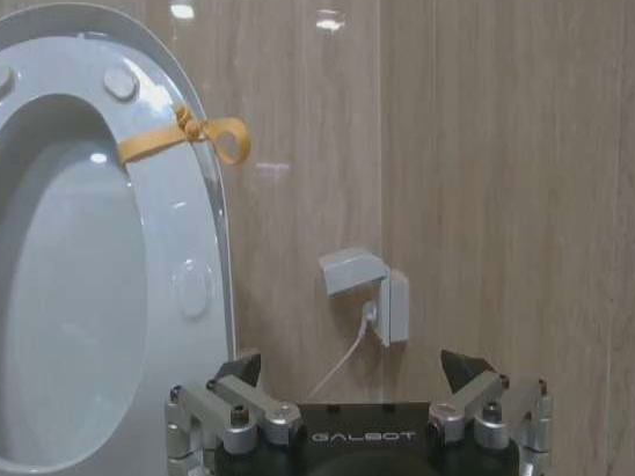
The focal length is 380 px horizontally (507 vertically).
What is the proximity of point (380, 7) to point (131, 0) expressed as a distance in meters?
0.497

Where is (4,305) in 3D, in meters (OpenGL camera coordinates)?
(-0.352, -0.057, -0.436)

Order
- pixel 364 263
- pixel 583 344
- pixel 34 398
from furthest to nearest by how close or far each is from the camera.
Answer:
pixel 364 263 > pixel 34 398 > pixel 583 344

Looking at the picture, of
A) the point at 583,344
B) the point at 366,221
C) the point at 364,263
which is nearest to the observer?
the point at 583,344

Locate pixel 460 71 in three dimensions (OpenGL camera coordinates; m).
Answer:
(0.222, 0.194, -0.569)

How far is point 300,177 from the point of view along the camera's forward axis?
0.775 metres

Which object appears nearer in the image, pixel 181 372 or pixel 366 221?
pixel 181 372

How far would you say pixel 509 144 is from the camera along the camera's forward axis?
0.459m

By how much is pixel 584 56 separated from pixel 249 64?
1.934 feet

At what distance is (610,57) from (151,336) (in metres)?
0.480

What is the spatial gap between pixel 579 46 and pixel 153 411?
19.74 inches

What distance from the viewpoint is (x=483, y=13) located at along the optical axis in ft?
1.656

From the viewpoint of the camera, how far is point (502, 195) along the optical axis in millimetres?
478

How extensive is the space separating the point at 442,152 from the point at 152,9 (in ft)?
1.917

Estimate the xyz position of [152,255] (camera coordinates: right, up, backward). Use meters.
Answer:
(-0.175, -0.014, -0.407)

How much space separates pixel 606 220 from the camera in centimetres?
32.5

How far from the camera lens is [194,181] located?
1.408 feet

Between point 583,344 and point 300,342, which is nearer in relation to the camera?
point 583,344

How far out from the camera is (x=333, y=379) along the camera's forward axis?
2.519ft

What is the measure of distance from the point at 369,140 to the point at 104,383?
57.3 cm

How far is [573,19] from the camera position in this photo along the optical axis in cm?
35.7

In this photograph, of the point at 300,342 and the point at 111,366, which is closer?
the point at 111,366

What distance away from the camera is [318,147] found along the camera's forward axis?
0.780m
